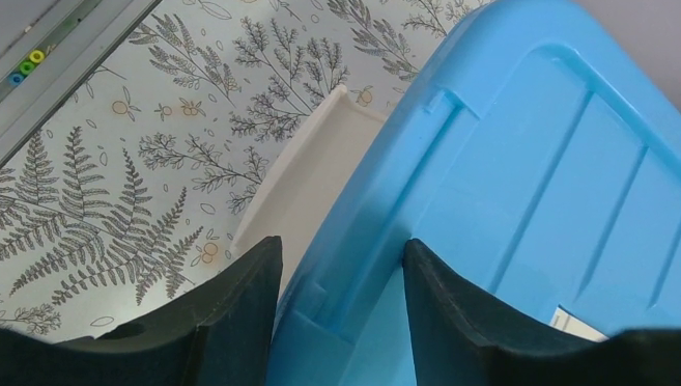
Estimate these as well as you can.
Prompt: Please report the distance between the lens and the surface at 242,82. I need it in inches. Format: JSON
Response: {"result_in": 12.2}

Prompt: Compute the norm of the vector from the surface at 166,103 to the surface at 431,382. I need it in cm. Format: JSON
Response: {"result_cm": 25.5}

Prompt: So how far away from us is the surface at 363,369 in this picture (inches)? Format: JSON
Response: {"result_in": 5.3}

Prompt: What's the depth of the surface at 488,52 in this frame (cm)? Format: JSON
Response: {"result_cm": 15.8}

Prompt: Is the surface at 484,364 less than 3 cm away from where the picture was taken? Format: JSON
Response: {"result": false}

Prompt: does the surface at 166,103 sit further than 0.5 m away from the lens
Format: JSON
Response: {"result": false}

